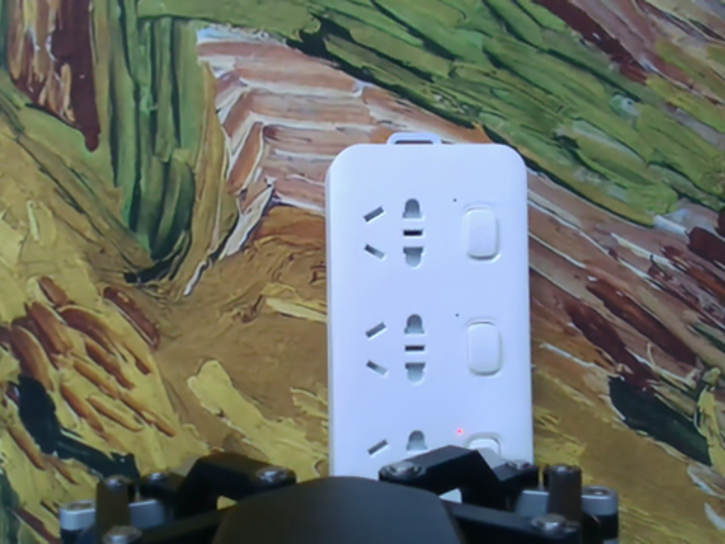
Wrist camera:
How much further from the camera does the surface at x=549, y=428 appear to be than the surface at x=399, y=367? Roughly 3.7 cm.
Need depth of the buttons located at x=481, y=234 from the camera. Not visible? Then just say "None". Depth: 24.5 cm.
How far from the camera would you say the surface at x=434, y=319 is? Approximately 24.4 cm.
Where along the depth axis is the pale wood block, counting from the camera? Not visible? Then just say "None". None
Distance of the power strip from the lens? Not visible? Then just say "None". Somewhere near 24.4 cm.
